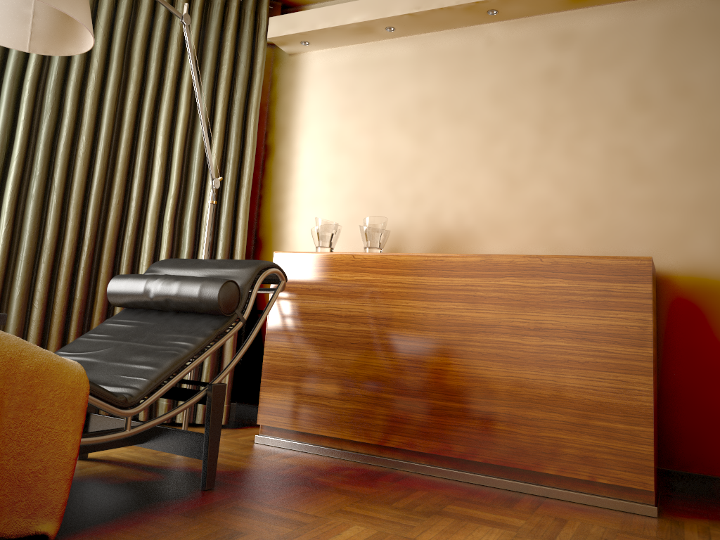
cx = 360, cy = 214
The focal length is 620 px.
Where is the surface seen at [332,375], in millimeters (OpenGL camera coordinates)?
(-120, -719, -2760)

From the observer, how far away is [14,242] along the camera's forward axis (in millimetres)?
3092

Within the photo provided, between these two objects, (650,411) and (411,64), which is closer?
(650,411)

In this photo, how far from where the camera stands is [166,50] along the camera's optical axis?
139 inches

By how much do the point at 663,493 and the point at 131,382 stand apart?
2086mm

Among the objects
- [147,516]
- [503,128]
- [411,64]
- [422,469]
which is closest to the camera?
[147,516]

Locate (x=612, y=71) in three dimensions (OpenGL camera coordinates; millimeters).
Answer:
(1181, 667, -2902)

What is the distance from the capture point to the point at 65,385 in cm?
158

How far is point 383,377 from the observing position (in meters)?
2.65

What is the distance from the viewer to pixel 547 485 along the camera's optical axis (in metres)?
2.31

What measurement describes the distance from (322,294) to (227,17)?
1.79 metres

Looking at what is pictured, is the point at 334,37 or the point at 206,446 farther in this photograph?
the point at 334,37

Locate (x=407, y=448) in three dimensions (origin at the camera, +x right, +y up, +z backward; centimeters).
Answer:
(19, -96, -255)

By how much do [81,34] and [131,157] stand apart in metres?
1.36

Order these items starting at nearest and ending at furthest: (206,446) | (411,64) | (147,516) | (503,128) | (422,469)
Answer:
(147,516) → (206,446) → (422,469) → (503,128) → (411,64)

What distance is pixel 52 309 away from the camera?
309 centimetres

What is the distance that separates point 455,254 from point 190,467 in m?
1.33

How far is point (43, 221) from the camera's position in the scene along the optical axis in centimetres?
316

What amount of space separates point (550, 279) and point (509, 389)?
1.50ft

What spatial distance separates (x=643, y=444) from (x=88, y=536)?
1779 millimetres

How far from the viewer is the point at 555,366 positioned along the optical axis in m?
2.35

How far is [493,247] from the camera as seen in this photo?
3.00 metres

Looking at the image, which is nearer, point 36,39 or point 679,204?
point 36,39
